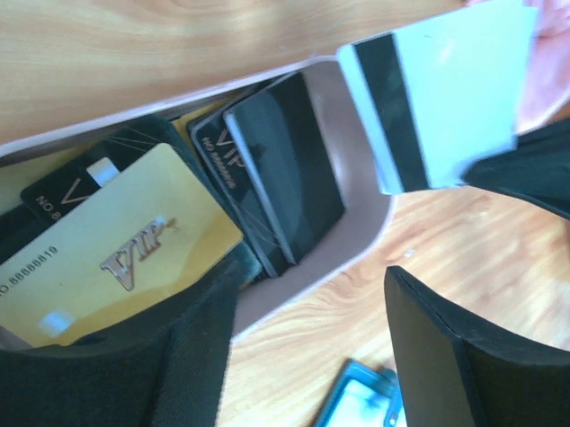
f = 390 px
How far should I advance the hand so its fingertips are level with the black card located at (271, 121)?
7.0 centimeters.

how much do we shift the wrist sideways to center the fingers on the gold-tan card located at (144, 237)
Left 6.7 centimeters.

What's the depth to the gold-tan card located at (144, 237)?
15.4 centimeters.

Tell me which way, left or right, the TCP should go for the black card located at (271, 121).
Left.

